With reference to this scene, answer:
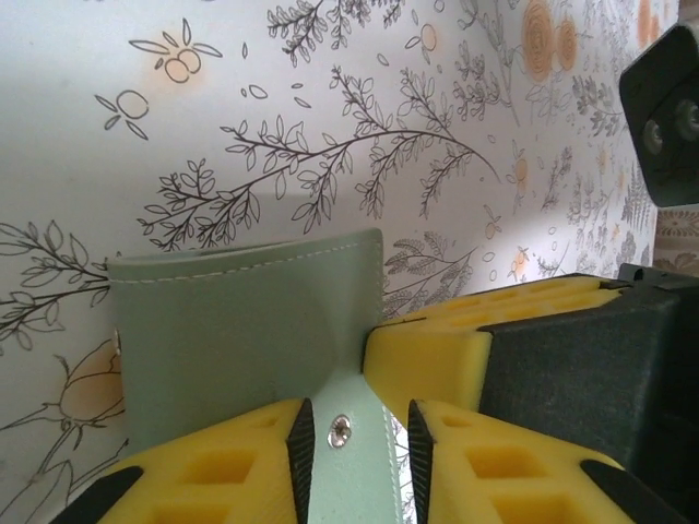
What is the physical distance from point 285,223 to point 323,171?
0.020 meters

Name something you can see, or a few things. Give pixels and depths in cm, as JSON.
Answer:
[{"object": "card holder", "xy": [240, 329], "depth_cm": 8.7}]

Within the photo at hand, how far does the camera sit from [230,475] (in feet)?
0.231

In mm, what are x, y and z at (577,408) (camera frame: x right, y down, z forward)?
(45, 29, 85)

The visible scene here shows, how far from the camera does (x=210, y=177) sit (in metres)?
0.100

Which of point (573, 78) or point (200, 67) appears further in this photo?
point (573, 78)

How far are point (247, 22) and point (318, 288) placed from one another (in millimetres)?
67

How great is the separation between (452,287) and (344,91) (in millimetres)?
94

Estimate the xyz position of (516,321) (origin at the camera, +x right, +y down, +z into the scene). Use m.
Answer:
(0.036, 0.013, 0.093)

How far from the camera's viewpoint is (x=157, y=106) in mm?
90

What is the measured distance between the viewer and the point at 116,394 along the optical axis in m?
0.090

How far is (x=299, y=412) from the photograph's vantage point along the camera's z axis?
0.269ft

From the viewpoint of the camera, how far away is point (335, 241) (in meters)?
0.107

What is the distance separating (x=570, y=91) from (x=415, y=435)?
0.813 ft

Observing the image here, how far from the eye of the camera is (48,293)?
8.0 cm

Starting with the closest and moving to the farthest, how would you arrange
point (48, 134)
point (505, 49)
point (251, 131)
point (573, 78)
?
1. point (48, 134)
2. point (251, 131)
3. point (505, 49)
4. point (573, 78)

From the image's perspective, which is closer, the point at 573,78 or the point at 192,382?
the point at 192,382

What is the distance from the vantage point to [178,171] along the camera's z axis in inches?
3.72
